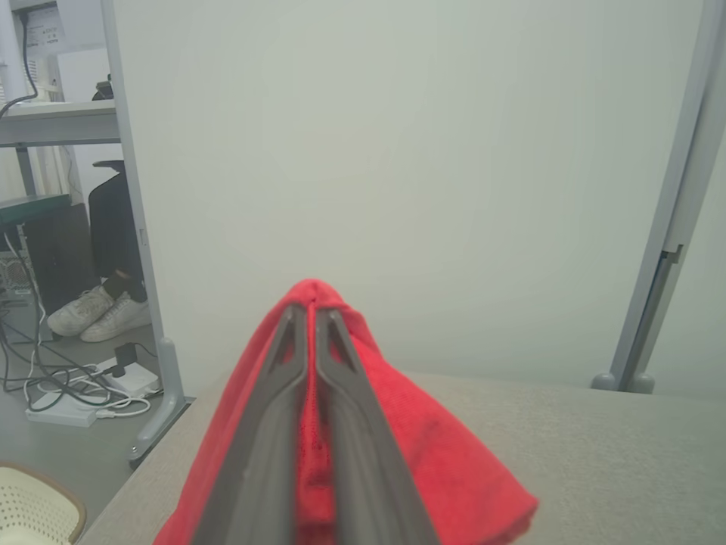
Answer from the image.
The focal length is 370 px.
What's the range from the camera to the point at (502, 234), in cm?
70.4 cm
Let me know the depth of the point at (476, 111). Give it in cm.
64.5 cm
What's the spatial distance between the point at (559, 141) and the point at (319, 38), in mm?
429 mm
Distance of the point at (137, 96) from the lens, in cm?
66.3 cm
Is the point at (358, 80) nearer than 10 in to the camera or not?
No
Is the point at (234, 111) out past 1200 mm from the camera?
No
